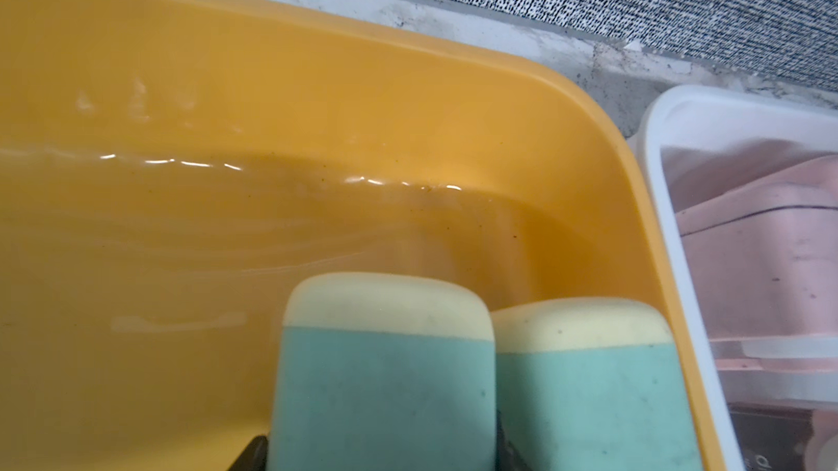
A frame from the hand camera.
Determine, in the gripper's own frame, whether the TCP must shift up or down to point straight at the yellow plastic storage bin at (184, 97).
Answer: up
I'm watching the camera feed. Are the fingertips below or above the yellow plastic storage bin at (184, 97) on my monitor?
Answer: below
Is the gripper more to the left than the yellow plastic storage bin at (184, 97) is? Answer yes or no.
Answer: no
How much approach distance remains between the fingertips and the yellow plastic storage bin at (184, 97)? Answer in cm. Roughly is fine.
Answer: 8 centimetres
